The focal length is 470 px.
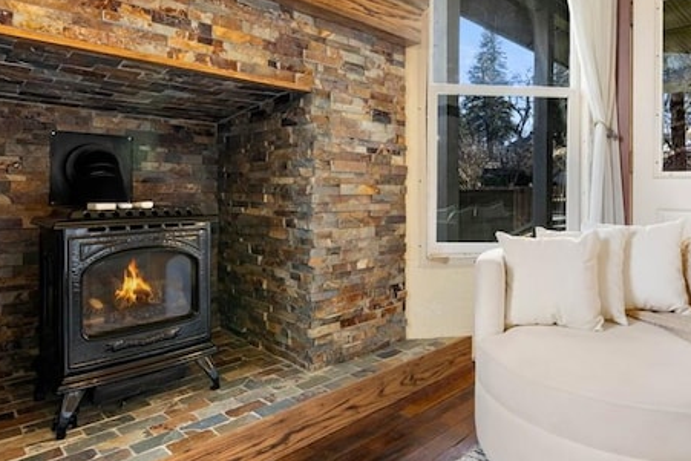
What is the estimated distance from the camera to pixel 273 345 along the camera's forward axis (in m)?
2.44

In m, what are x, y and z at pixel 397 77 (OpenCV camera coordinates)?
(0.29, -0.84, 2.50)

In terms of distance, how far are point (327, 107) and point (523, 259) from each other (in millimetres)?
1116

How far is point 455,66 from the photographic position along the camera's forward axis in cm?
275

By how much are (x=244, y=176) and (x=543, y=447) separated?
6.20ft

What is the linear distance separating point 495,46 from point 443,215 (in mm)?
1094

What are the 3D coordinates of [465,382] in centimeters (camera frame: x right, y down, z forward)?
(64, 79, 247)

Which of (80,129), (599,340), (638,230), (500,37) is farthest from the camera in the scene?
(500,37)

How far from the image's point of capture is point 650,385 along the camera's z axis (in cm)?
127

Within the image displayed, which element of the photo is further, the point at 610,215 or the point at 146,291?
the point at 610,215

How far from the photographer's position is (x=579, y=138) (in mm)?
2857

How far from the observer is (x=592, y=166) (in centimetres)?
269

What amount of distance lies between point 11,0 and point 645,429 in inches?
85.4

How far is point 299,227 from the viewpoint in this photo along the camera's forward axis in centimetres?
225

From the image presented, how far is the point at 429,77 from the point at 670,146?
1458 mm

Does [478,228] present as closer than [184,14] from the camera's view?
No

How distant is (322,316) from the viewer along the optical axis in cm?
226

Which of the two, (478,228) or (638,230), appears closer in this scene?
(638,230)

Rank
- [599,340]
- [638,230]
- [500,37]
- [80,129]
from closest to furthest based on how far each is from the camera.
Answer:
[599,340] < [638,230] < [80,129] < [500,37]

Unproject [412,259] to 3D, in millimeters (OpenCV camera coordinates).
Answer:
(397, 162, 2696)

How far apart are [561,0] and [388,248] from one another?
1.99 metres

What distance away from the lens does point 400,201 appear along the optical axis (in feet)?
8.44

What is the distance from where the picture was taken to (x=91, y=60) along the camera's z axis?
5.63 ft
